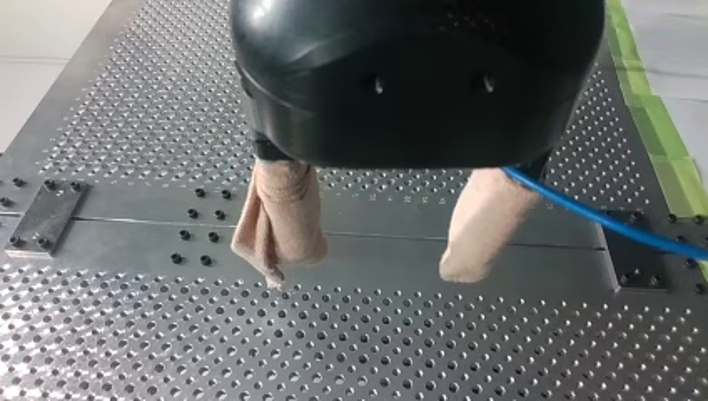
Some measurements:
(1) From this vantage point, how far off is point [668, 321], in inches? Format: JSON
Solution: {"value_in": 19.0}
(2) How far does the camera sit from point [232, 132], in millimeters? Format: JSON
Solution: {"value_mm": 645}
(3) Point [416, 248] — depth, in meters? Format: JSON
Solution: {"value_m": 0.535}
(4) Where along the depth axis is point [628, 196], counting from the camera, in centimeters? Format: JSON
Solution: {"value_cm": 58.2}
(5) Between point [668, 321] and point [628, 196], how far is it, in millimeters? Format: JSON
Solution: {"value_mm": 158}
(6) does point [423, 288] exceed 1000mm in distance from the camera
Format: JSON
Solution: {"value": false}
